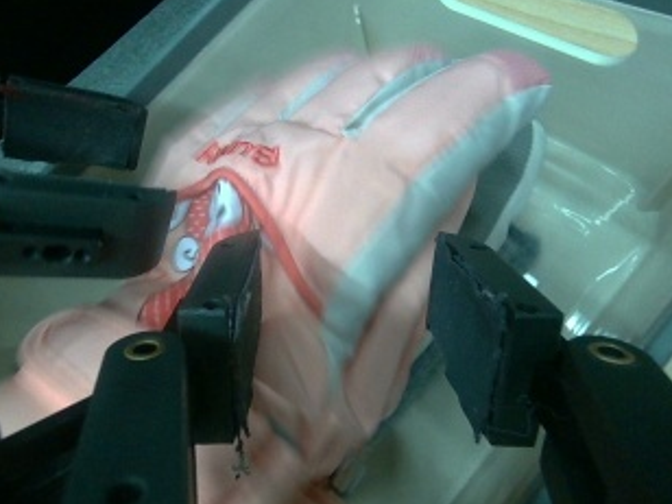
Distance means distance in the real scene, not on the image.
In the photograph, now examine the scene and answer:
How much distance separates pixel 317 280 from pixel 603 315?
5.82 inches

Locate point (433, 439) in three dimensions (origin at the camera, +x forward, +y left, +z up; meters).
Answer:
(0.192, -0.038, -0.075)

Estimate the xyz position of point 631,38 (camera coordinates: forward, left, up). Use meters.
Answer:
(0.166, -0.099, 0.072)

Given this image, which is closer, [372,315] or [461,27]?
[372,315]

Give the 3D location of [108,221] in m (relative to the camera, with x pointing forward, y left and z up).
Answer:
(0.088, 0.044, 0.006)

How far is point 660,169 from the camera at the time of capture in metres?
0.197

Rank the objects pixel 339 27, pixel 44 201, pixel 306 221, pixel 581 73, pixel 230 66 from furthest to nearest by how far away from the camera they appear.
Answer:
pixel 339 27 > pixel 230 66 > pixel 581 73 > pixel 306 221 > pixel 44 201

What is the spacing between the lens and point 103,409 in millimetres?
54

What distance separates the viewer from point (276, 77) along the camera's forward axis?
0.233 meters

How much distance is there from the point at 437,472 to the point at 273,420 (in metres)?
0.102

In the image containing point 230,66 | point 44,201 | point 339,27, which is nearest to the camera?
point 44,201

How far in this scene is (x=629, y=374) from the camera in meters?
0.065

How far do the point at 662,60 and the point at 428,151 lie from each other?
9.9cm

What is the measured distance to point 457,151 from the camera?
130 mm

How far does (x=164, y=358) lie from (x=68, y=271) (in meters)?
0.040

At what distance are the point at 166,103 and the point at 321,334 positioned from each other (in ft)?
0.456

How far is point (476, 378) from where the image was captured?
0.265 ft

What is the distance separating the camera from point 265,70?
226mm

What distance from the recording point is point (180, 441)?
1.98 inches

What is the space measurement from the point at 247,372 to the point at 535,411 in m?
0.047

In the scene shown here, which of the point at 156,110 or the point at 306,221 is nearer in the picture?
the point at 306,221

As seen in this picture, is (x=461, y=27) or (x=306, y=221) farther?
(x=461, y=27)

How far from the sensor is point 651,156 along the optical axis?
0.195 m
